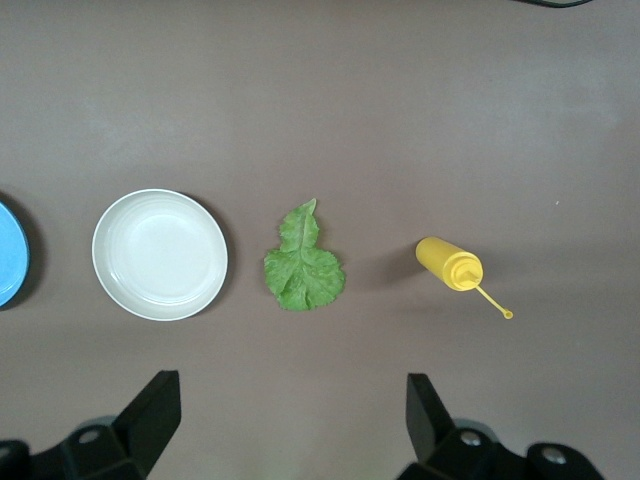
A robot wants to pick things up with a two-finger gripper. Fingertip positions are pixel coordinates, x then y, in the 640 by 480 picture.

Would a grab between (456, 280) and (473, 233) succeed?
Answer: No

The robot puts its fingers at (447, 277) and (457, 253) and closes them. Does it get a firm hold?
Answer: No

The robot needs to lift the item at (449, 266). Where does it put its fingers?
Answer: [[440, 289], [473, 245]]

